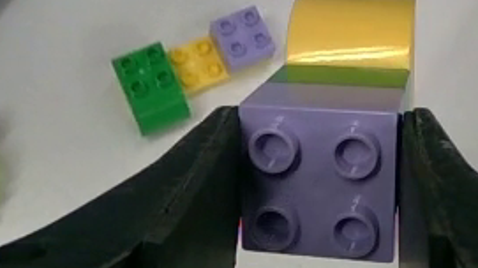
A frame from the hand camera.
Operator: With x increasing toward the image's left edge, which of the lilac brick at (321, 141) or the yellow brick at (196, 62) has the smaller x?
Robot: the lilac brick
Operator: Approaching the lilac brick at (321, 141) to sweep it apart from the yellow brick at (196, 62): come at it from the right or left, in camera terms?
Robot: left
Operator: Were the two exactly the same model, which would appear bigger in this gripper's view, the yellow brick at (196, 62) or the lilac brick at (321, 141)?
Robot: the lilac brick
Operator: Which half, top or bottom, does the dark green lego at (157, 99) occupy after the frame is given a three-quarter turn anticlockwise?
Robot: top
